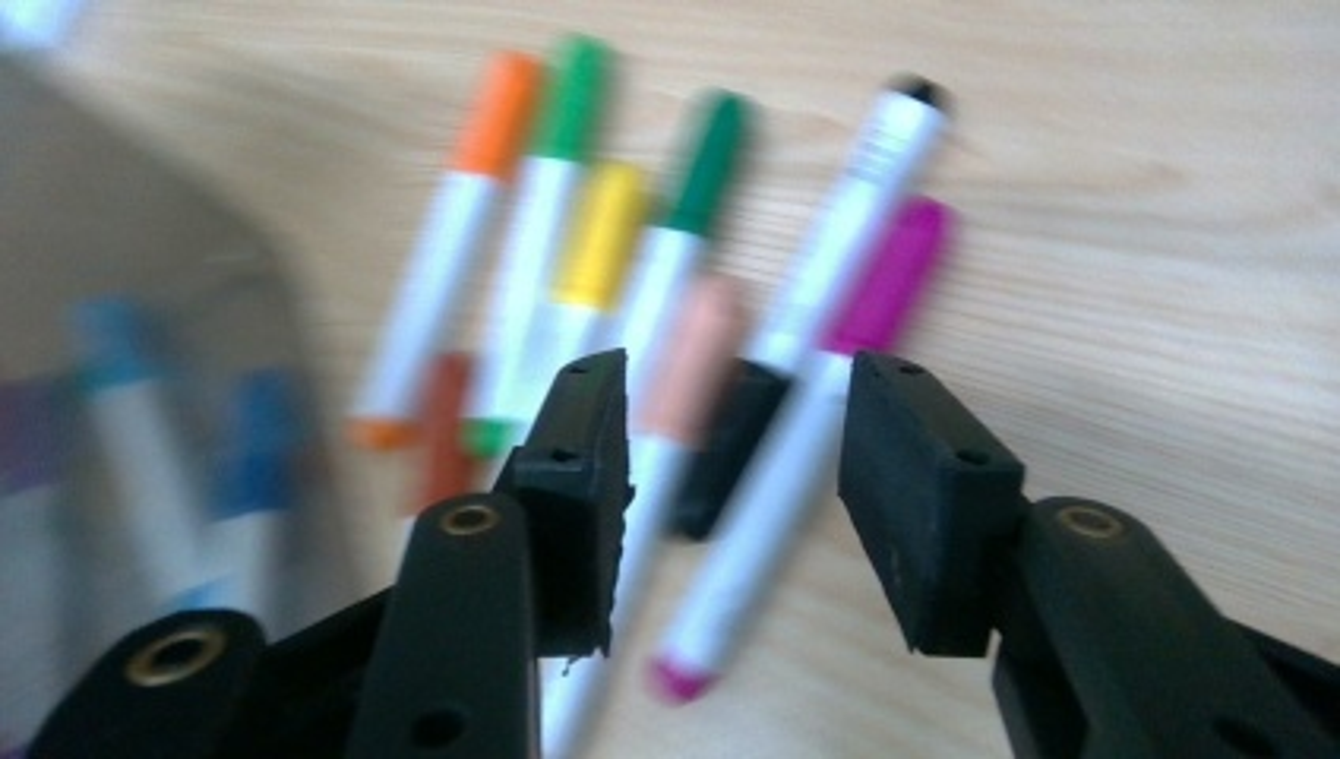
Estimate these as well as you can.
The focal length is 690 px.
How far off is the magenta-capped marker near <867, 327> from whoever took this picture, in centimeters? It's roughly 16.5 centimeters from the lens.
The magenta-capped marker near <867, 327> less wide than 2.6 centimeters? Yes
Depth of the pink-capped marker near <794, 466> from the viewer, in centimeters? 16.2 centimeters from the camera.
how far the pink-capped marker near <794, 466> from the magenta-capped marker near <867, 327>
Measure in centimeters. Roughly 3.8 centimeters.
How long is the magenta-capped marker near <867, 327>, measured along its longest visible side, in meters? Maybe 0.043 meters.
